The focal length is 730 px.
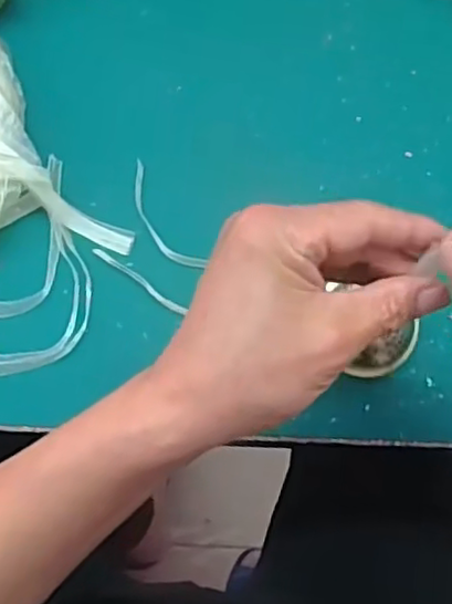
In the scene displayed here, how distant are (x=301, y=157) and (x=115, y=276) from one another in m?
0.16

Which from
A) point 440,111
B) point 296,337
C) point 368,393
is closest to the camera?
point 296,337

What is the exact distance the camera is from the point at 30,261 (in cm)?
48.4

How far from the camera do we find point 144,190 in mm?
510

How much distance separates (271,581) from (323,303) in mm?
379

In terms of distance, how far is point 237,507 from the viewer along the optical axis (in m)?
1.23

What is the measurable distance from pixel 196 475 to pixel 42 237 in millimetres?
811

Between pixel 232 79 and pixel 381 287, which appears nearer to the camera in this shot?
pixel 381 287

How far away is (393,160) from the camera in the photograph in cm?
51.7

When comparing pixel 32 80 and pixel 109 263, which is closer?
pixel 109 263

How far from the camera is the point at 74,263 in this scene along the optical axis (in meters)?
0.48

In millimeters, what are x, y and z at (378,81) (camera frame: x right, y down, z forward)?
(115, -166, 543)

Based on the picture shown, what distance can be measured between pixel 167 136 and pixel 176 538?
2.729 ft

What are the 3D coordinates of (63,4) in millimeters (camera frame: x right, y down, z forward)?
(-127, -233, 569)

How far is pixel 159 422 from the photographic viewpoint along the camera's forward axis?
0.975 ft

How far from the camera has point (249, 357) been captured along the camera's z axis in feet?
0.94

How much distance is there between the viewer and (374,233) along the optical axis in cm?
30.8

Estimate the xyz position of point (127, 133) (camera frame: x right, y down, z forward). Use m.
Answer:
(-0.072, -0.123, 0.530)

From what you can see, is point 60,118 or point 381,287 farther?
point 60,118

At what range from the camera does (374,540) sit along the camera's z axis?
592 millimetres

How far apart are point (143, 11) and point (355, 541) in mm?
456

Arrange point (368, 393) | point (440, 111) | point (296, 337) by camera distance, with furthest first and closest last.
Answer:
point (440, 111) → point (368, 393) → point (296, 337)

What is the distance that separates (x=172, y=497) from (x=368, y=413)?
2.654ft
